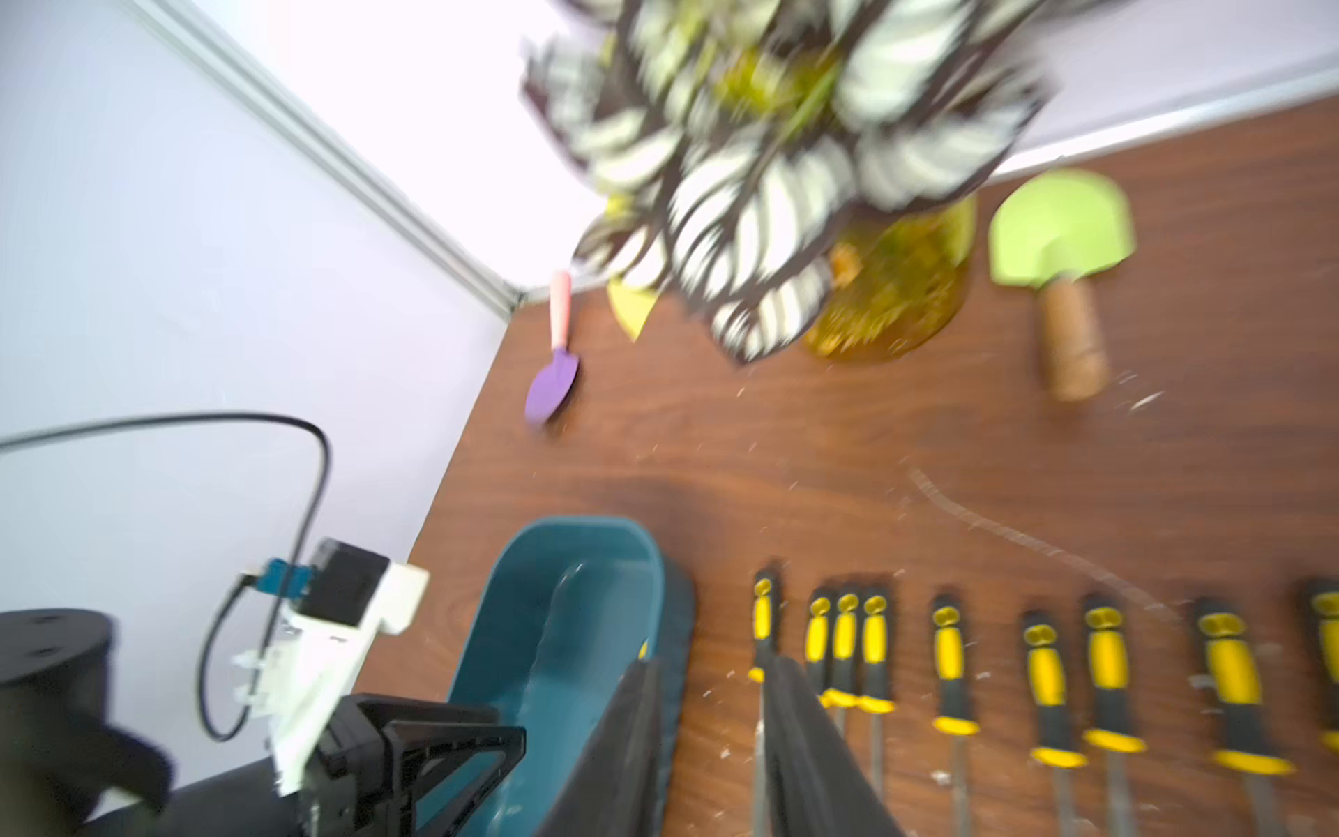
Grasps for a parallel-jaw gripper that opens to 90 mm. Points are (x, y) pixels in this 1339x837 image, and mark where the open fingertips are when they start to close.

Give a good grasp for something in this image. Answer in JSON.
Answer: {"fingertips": [[741, 616], [796, 604]]}

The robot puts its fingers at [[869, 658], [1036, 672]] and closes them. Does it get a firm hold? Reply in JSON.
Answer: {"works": false, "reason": "blocked"}

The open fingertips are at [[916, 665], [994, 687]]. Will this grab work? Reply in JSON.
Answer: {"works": true}

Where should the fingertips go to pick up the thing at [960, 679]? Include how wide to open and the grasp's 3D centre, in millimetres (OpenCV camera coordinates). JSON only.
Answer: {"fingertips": [[912, 663], [991, 668]], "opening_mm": 38, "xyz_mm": [145, 125, 258]}

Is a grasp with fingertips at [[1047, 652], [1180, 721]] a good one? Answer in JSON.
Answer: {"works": false, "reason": "blocked"}

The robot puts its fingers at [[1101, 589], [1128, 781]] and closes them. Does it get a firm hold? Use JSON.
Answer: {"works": true}

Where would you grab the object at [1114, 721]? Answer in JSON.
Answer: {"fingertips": [[1083, 582], [1133, 789]]}

